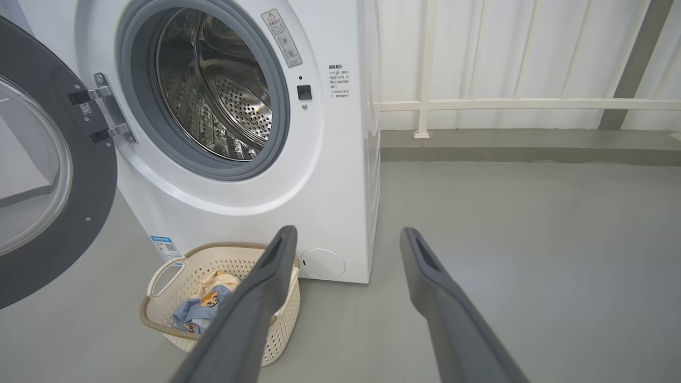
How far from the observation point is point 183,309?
541 mm

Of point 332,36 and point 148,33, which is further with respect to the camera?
point 148,33

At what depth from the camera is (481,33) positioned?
1006 millimetres

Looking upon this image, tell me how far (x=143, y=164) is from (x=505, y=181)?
1.107 m

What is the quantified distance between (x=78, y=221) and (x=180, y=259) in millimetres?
190

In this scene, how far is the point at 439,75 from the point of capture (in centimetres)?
113.6

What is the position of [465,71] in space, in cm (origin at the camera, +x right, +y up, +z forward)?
(53.0, 49.1, 110.9)

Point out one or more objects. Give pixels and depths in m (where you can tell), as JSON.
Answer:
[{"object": "door", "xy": [79, 213], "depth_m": 0.453}, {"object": "basket", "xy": [165, 269]}, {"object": "white railing", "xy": [505, 104], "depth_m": 1.097}]

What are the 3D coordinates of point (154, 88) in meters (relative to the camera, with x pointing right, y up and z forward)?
(-0.359, 0.194, 0.510)

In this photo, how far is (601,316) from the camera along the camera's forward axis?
50.9cm

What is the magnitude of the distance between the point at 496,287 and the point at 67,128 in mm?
882

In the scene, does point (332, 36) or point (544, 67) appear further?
point (544, 67)

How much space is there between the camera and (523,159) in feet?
3.567

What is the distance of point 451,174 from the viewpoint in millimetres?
1062

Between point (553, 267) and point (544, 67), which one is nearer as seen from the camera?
point (553, 267)

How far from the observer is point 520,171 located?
103.6 cm

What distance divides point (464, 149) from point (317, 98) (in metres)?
0.901

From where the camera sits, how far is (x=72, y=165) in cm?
43.4
